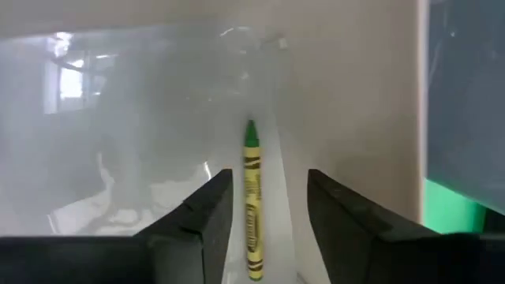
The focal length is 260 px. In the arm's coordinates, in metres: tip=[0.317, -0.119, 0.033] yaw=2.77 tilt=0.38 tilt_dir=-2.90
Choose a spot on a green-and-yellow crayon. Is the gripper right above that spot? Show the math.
Green-and-yellow crayon: at (252, 196)
Going straight down, the gripper lands at: (256, 168)
Error right in the image ≈ -0.002 m
Error up in the image ≈ -0.015 m
Image right, in the arm's axes = (cos(yaw), sin(yaw)) = (cos(2.77), sin(2.77)) = (-0.932, 0.363)
Image up, in the arm's axes = (-sin(yaw), cos(yaw)) = (-0.363, -0.932)
Move = error right × image right + error up × image up = -0.002 × (-0.932, 0.363) + (-0.015) × (-0.363, -0.932) = (0.007, 0.013) m
New position = tip + move = (0.317, -0.119) + (0.007, 0.013) = (0.324, -0.106) m
Distance to move = √(0.007² + 0.013²) = 0.015 m
Lined up (within 0.02 m)? 0.015 < 0.02, so yes
